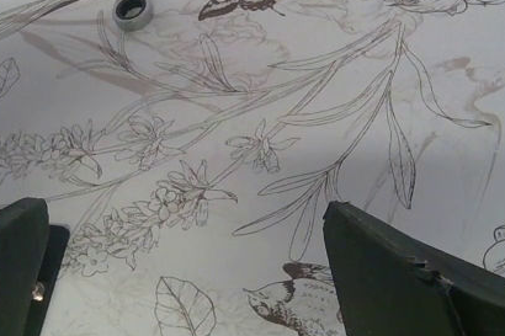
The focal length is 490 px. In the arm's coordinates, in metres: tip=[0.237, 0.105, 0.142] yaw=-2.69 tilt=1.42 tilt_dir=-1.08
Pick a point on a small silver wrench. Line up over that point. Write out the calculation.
Small silver wrench: pixel (132, 5)
Going straight down, the gripper lands at: (249, 312)
Gap right in the image ≈ -0.079 m
Gap up in the image ≈ 0.249 m
Image right, in the arm's axes = (cos(yaw), sin(yaw)) = (cos(-2.69), sin(-2.69)) = (-0.900, -0.436)
Image up, in the arm's axes = (-sin(yaw), cos(yaw)) = (0.436, -0.900)
Move = gap right × image right + gap up × image up = -0.079 × (-0.900, -0.436) + 0.249 × (0.436, -0.900) = (0.180, -0.190) m
Target = tip + move = (0.237, 0.105) + (0.180, -0.190) = (0.417, -0.085) m
Distance to move = √(0.180² + (-0.190)²) = 0.262 m
Lined up already (within 0.02 m)? 0.262 ≥ 0.02, so no
